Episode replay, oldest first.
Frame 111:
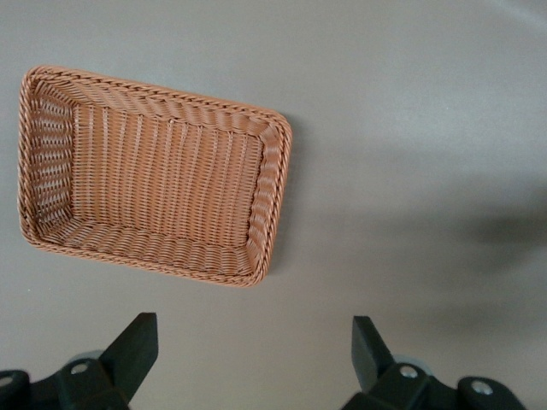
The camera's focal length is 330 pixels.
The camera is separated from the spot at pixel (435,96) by 0.47 m.
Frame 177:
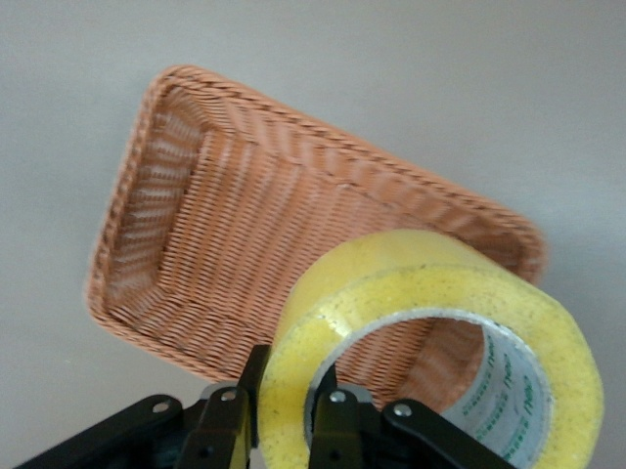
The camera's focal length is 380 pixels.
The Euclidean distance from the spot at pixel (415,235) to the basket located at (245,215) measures 0.25 m.
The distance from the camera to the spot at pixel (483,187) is 0.35 m.
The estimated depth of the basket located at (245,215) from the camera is 0.37 m.
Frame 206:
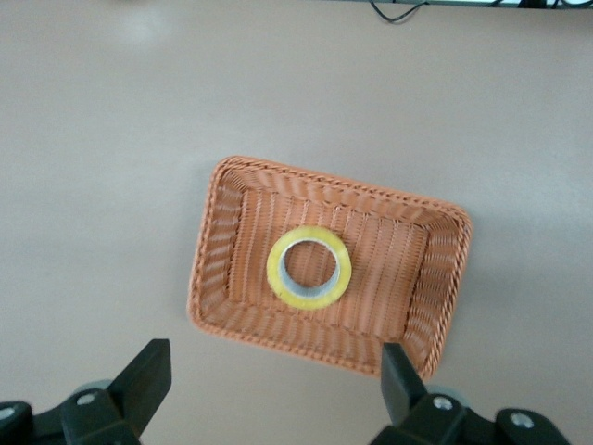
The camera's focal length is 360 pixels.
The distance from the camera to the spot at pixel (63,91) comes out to 0.55 m.
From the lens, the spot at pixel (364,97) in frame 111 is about 0.47 m away.
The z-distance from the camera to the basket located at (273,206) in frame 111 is 0.44 m.
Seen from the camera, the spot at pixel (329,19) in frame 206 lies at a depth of 0.51 m.
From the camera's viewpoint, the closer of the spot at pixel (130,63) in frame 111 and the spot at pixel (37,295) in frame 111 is the spot at pixel (130,63) in frame 111.
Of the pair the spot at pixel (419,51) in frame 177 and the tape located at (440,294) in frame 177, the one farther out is the spot at pixel (419,51) in frame 177.
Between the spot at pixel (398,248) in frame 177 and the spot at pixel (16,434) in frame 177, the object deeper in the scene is the spot at pixel (16,434) in frame 177.
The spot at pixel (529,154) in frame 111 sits 0.49 m from the camera.
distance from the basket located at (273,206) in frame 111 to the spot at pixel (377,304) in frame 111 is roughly 0.26 m
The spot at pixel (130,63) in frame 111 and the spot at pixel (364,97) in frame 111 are 0.34 m apart.
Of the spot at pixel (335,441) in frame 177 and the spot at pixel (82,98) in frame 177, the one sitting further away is the spot at pixel (82,98) in frame 177.
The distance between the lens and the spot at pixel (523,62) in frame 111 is 0.47 m.
